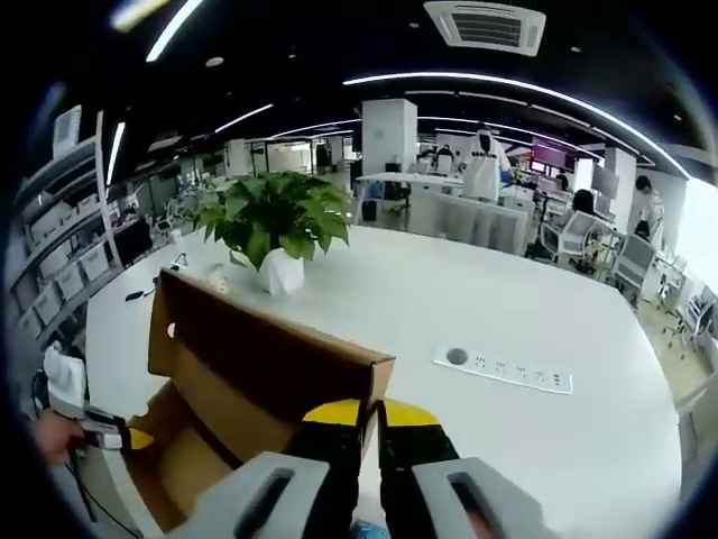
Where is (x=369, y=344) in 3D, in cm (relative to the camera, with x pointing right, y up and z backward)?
(-0.1, -10.0, -43.2)

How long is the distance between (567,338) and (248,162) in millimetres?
6998

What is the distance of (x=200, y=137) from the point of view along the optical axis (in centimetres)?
385.3

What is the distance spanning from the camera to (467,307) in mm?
524

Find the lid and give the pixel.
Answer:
(269,354)

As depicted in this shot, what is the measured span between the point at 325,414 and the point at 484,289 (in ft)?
1.978

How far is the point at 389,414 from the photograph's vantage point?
0.288 feet

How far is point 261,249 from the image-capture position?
1.343 feet

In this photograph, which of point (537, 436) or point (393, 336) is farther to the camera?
point (393, 336)

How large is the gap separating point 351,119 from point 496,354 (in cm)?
604.3

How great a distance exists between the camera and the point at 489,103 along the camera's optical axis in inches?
142.92

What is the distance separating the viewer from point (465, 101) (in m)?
3.823

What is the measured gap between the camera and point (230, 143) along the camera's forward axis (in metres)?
4.497

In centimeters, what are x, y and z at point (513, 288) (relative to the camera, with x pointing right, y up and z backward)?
(40.9, 0.6, -59.2)

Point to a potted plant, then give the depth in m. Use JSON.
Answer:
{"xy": [275, 230], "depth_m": 0.469}

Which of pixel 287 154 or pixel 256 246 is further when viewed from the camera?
pixel 287 154

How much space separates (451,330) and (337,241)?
0.575 m

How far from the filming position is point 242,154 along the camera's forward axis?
4.900 metres

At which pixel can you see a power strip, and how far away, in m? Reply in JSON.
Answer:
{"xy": [502, 368], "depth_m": 0.363}

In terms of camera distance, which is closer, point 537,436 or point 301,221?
point 537,436
